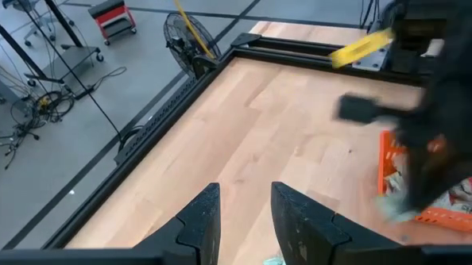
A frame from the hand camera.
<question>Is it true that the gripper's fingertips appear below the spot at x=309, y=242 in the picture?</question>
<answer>no</answer>
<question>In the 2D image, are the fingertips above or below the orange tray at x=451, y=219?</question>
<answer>above</answer>
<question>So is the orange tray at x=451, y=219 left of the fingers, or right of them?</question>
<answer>right</answer>
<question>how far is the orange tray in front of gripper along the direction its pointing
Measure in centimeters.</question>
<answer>about 14.8 cm</answer>
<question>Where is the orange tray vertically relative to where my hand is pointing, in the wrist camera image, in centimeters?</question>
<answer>down 12.2 cm</answer>
